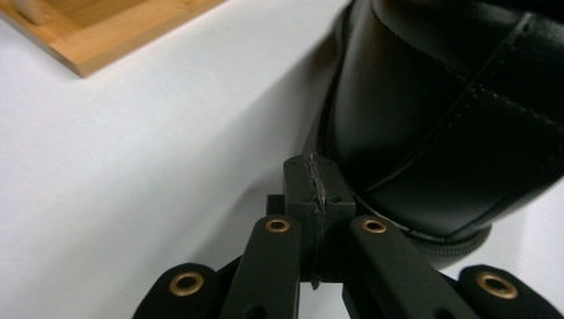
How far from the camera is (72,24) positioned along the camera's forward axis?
0.16m

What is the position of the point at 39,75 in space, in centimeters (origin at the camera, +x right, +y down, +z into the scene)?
(-12.5, -4.4, 14.8)

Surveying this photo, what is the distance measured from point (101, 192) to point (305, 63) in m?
0.14

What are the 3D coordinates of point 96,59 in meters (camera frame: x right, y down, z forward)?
(-0.099, -0.054, 0.153)

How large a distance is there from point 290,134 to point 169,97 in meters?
0.07

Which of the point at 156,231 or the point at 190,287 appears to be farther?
the point at 156,231

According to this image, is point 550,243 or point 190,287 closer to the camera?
point 190,287

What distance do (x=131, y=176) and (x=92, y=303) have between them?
0.172 ft

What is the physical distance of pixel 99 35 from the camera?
16.0cm

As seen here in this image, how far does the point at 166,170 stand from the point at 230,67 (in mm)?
77

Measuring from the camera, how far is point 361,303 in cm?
6.7

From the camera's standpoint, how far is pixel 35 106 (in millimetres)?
139

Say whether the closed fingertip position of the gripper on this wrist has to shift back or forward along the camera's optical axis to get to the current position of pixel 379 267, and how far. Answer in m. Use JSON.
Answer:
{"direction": "back", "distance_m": 0.056}

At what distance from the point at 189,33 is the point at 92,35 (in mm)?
54

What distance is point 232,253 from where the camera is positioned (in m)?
0.12

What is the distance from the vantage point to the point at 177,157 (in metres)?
0.14

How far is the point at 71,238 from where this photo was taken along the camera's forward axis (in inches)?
4.49

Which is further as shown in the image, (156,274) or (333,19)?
(333,19)

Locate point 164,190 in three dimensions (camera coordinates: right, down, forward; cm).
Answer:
(-5.3, 1.4, 13.1)

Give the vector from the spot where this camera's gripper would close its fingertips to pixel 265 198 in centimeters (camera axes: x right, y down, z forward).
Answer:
(-1.8, 1.1, 2.4)

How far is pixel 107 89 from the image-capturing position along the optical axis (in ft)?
0.50

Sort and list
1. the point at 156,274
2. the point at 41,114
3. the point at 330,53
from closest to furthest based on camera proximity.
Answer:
1. the point at 156,274
2. the point at 41,114
3. the point at 330,53

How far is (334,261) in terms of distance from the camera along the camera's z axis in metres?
0.08

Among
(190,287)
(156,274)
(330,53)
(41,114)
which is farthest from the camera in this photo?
(330,53)

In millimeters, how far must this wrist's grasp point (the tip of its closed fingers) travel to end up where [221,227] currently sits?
45

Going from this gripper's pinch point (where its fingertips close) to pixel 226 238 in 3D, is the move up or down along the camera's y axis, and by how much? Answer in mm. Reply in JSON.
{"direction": "down", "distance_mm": 27}

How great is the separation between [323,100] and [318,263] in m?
0.12
